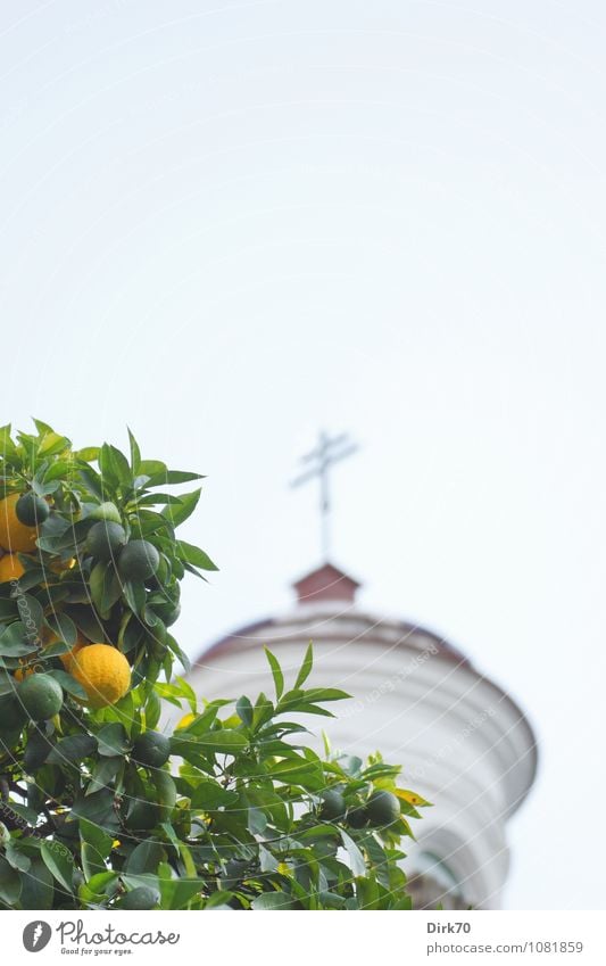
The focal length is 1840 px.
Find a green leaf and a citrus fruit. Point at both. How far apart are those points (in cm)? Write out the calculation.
Green leaf: at (105, 587), depth: about 212.4 cm
Citrus fruit: at (101, 674), depth: about 207.4 cm
Difference across the image: about 9.4 cm
Depth difference = 212.4 - 207.4 = 5.0 cm
Straight-line distance = sqrt(difference across the image^2 + depth difference^2) = sqrt(9.4^2 + 5.0^2) = 10.6 cm
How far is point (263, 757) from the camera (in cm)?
221.3
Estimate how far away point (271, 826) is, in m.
2.205
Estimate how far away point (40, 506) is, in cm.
214.6
